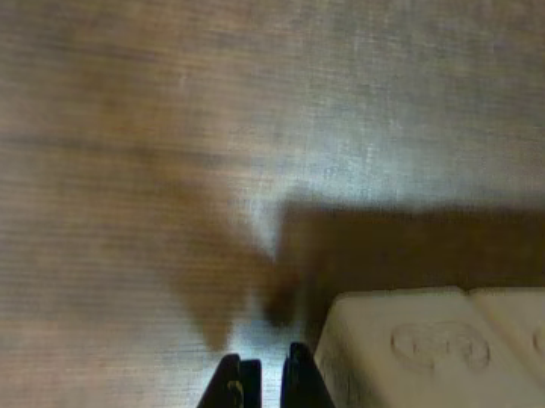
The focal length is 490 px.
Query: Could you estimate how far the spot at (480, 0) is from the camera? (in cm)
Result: About 7.1 cm from the camera.
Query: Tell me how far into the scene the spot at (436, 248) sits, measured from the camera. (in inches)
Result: I'd say 3.8 in.
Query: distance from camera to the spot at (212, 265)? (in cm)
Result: Its depth is about 8.6 cm.
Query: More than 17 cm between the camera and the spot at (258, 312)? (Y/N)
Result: N
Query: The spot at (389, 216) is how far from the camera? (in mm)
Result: I'd say 90 mm.
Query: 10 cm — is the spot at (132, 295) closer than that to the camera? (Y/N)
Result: Y
